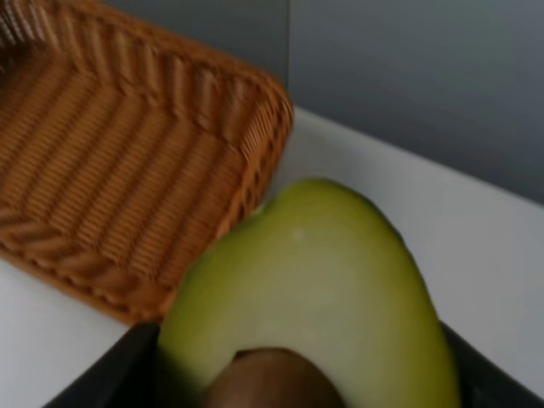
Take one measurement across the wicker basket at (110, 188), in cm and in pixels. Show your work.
True size ≈ 20.1 cm
Opposite edges: (53, 284), (160, 30)
Size in the image = √((160 - 53)² + (284 - 30)²) = 276 px
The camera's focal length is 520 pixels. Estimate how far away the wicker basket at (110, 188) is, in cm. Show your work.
Depth = focal length · true size / size in the image = 520 · 20.1 / 276 = 37.9 cm
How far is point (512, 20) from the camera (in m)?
0.39
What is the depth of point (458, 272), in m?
0.40
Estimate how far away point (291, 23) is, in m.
0.50
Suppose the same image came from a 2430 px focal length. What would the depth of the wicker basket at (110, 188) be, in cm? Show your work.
Depth = focal length · true size / size in the image = 2430 · 20.1 / 276 = 177.0 cm
